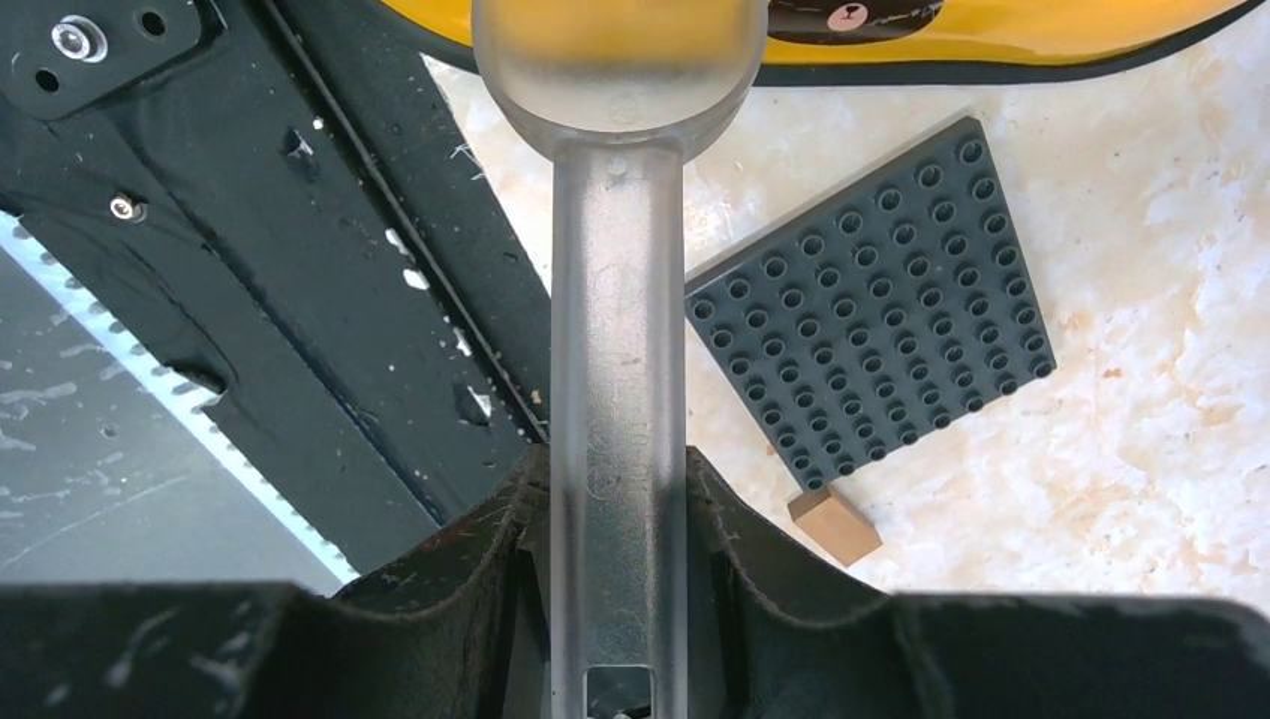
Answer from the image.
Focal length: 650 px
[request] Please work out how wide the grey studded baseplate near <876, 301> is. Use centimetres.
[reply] 13 centimetres.
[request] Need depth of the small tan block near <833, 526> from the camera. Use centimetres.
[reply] 33 centimetres.
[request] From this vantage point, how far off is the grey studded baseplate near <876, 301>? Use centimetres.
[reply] 26 centimetres.
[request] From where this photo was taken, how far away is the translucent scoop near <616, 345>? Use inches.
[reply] 5 inches.
